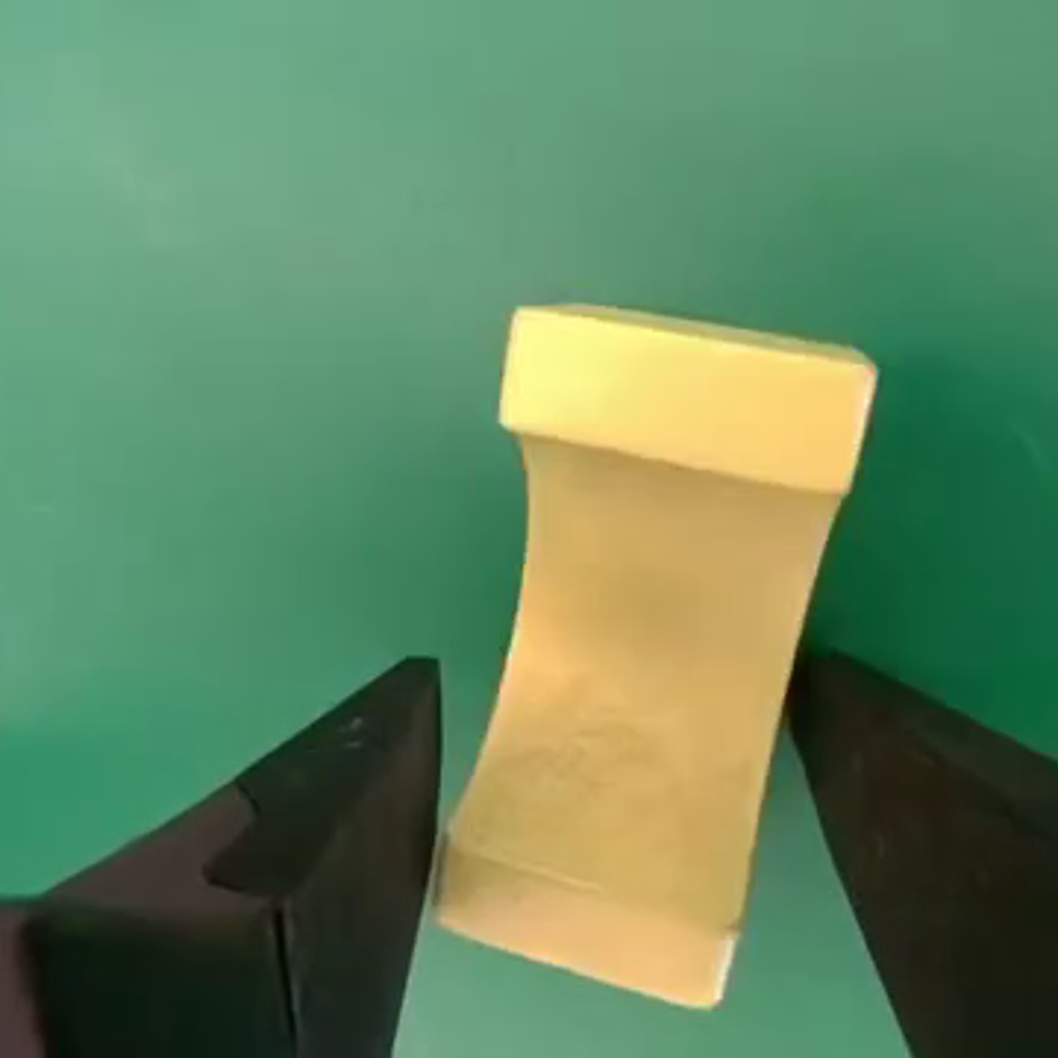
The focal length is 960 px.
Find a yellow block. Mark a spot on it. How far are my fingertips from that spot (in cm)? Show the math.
Where the fingertips would meet: pixel (619, 704), depth ≈ 11.0 cm
Yellow block: pixel (648, 653), depth ≈ 8.9 cm
Ahead = object depth − fingertip depth = 8.9 − 11.0 = -2.1 cm
Right of the fingertips ≈ 0.1 cm
Down from the fingertips ≈ -0.8 cm
Straight-line distance = √(ahead² + right² + down²) = √((-2.1)² + 0.1² + (-0.8)²) = 2.2 cm
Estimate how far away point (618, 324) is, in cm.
8.0
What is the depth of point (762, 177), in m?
0.091
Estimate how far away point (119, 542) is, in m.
0.127
